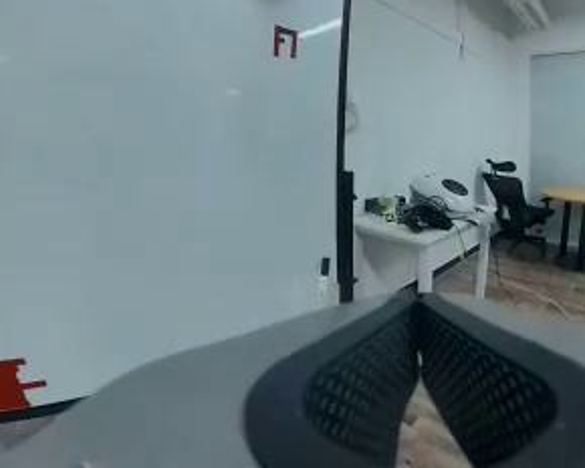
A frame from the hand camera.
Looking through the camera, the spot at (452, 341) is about 8.6 centimetres away.
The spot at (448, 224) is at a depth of 145.3 centimetres.
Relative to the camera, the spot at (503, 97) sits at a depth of 269.2 centimetres.
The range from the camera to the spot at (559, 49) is 204.6 centimetres.
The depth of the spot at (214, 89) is 46.8 centimetres.
